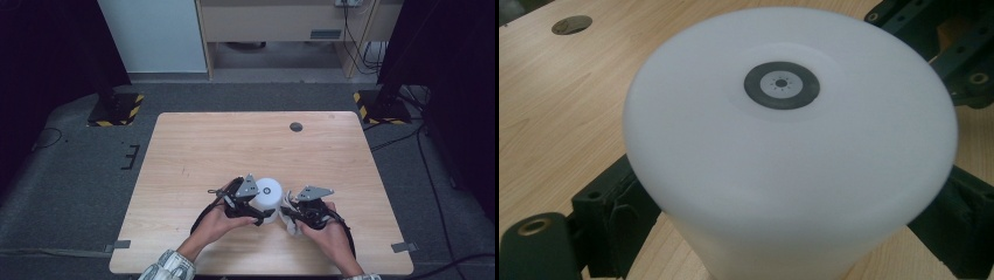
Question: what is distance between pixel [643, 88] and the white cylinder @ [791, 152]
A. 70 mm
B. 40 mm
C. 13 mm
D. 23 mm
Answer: B

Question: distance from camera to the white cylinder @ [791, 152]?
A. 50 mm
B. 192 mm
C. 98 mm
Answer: A

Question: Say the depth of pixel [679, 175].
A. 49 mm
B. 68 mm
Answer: A

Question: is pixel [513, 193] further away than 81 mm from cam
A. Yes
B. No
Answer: A

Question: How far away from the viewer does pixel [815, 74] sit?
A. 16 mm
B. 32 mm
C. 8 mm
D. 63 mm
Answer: D

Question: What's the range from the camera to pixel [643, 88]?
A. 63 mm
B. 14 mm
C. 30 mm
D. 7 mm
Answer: A

